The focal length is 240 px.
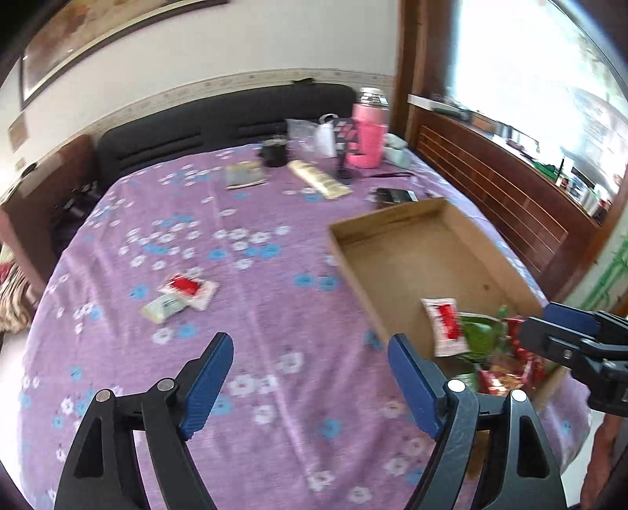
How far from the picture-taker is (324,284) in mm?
285

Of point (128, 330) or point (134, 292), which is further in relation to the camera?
point (134, 292)

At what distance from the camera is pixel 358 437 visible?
16.8cm

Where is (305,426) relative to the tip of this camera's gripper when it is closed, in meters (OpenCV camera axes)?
(-0.004, 0.099, 0.046)

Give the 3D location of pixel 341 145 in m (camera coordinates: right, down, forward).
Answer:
(0.061, -0.246, 0.426)

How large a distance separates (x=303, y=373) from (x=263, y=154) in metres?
0.473

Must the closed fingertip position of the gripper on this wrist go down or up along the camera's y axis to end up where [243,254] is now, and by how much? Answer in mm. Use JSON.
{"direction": "up", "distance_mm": 56}

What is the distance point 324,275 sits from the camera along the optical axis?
0.294 m

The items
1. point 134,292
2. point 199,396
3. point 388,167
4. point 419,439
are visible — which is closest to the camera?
point 199,396

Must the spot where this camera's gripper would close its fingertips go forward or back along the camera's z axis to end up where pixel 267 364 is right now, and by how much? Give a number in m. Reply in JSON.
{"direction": "forward", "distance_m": 0.087}

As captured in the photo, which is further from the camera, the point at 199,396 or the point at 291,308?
the point at 291,308

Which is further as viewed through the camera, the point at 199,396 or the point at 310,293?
the point at 310,293

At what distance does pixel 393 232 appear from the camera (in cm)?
31.8

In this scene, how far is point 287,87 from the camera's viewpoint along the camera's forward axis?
47.53 inches

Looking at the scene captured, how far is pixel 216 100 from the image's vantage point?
1123 mm

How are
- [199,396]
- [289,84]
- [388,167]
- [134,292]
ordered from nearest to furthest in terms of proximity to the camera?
1. [199,396]
2. [134,292]
3. [388,167]
4. [289,84]

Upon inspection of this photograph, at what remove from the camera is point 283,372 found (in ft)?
0.697

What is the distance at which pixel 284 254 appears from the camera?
12.52 inches

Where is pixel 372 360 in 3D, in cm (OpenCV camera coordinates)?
(6.1, 8.8, 21.9)

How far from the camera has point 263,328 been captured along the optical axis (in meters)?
0.244

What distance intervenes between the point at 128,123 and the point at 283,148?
1.478m

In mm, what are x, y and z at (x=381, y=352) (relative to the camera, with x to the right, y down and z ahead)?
(71, 82, 225)

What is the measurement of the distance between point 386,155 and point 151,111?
5.309 ft

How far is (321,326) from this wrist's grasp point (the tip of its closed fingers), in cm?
11.9

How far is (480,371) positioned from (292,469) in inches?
7.23

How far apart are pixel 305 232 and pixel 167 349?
24.1 cm

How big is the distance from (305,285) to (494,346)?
0.222 meters
